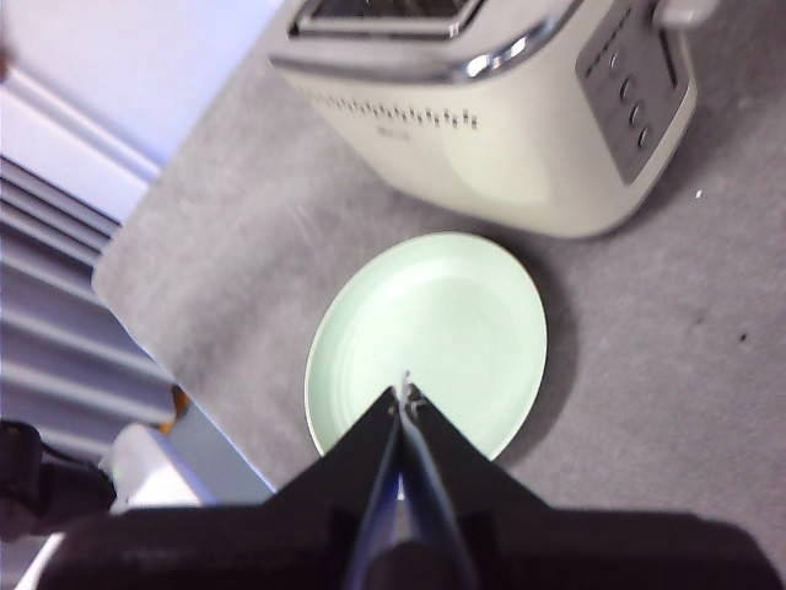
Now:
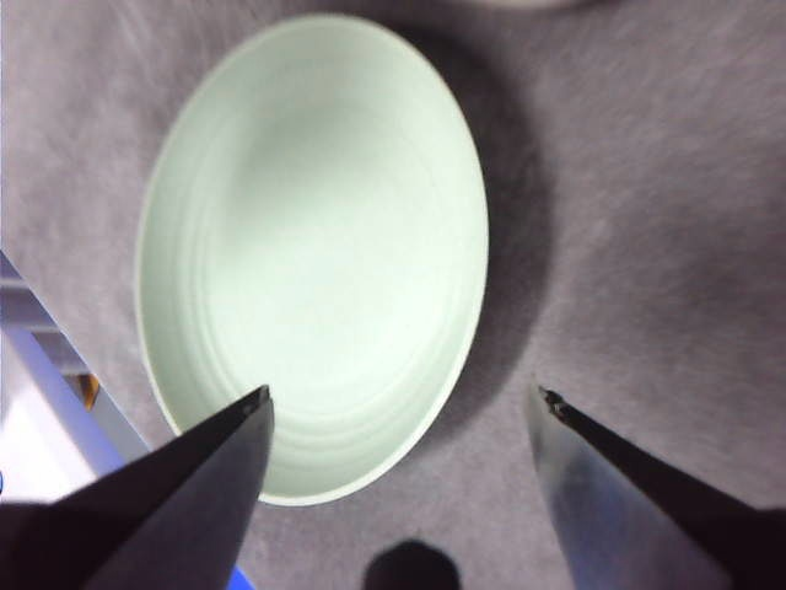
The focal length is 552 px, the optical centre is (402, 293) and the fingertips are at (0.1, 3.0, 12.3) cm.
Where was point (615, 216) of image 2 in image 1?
[611, 336]
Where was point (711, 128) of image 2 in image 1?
[657, 297]
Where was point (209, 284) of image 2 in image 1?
[351, 379]
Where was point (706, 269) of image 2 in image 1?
[657, 362]
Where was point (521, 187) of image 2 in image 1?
[560, 323]
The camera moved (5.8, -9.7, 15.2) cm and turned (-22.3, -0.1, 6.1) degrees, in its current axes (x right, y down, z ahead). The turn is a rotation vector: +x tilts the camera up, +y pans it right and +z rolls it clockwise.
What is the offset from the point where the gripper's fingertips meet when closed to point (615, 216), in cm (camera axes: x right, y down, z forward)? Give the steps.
Match in image 1: (611, 336)
Lens distortion: small
Without the rotation = (611, 336) rotated by (22.3, 0.1, -6.1) degrees = (615, 91)
Parallax in y = 91 - 216 = -125 px
Pixels from centre = 91 - 293 = -202 px
Depth = (focal length * move down - pixels from centre * move ahead) / parallax = (552 * (-9.7) - (-202) * 15.2) / (-125) = (-5354.4 - (-3070.4)) / (-125) = -2284 / (-125) = 18.3 cm
Right of the camera = (x - centre x) * depth / focal length = (615 - 402) * 18.3 / 552 = 7.1 cm
Down from the camera = (y - centre y) * depth / focal length = (216 - 293) * 18.3 / 552 = -2.6 cm
Offset = (right, down, depth) - fingertips = (7.1, -2.6, 18.3) - (0.1, 3.0, 12.3) = (7.0, -5.6, 6.0) cm
Is that point where the fingertips would close? no
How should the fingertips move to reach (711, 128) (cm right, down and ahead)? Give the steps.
Match in image 1: (657, 297)
Lens distortion: small
Without the rotation = (657, 297) rotated by (22.3, 0.1, -6.1) degrees = (667, 40)
Parallax in y = 40 - 128 = -88 px
Pixels from centre = 40 - 293 = -253 px
Depth = (focal length * move down - pixels from centre * move ahead) / parallax = (552 * (-9.7) - (-253) * 15.2) / (-88) = (-5354.4 - (-3845.6)) / (-88) = -1508.8 / (-88) = 17.1 cm
Right of the camera = (x - centre x) * depth / focal length = (711 - 402) * 17.1 / 552 = 9.6 cm
Down from the camera = (y - centre y) * depth / focal length = (128 - 293) * 17.1 / 552 = -5.1 cm
Offset = (right, down, depth) - fingertips = (9.6, -5.1, 17.1) - (0.1, 3.0, 12.3) = (9.5, -8.1, 4.8) cm
Is that point where the fingertips would close? no
